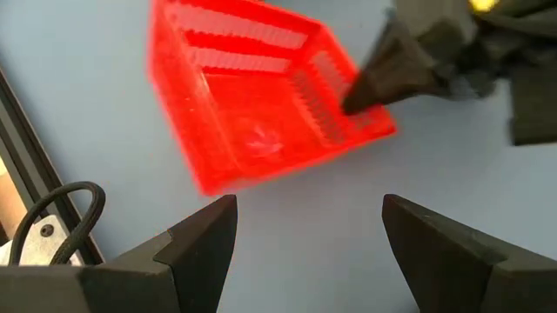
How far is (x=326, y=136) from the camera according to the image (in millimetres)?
224

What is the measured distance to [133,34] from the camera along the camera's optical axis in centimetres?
28.1

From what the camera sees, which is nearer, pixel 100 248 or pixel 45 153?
pixel 100 248

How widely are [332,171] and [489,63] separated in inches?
5.06

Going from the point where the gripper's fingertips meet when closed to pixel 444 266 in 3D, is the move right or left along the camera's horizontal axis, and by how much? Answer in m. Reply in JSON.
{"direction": "right", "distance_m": 0.030}

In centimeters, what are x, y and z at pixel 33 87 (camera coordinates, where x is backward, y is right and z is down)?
(-26.8, -23.8, -7.0)

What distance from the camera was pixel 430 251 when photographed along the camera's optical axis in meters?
0.075

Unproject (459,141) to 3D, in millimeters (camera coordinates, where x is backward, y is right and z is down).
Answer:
(-245, 157, -16)

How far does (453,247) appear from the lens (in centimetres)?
6.6

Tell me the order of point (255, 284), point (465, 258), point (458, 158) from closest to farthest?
point (465, 258) < point (255, 284) < point (458, 158)

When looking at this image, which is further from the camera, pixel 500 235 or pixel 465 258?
pixel 500 235

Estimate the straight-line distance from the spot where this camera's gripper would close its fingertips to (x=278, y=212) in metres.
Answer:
0.126

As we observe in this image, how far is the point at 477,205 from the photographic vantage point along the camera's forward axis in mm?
230

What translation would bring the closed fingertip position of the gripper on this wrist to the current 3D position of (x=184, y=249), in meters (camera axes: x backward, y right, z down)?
(0.045, -0.032, 0.002)

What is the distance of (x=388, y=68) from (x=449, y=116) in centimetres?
10.3

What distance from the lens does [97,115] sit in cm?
25.9

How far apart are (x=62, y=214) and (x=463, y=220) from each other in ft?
1.064

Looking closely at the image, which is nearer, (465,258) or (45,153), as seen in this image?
(465,258)

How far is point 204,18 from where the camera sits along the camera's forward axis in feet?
0.519

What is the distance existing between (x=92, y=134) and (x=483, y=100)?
357 mm

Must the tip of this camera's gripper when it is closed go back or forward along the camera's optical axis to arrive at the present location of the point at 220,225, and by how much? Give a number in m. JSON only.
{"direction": "back", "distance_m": 0.022}

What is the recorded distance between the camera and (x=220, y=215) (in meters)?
0.087

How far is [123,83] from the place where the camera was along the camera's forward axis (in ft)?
0.875

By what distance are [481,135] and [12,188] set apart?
414 millimetres

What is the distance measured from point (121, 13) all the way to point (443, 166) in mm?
346

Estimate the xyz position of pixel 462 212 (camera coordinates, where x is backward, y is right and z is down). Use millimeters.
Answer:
(-229, 149, 44)

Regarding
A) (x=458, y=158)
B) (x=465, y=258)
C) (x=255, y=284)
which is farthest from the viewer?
(x=458, y=158)
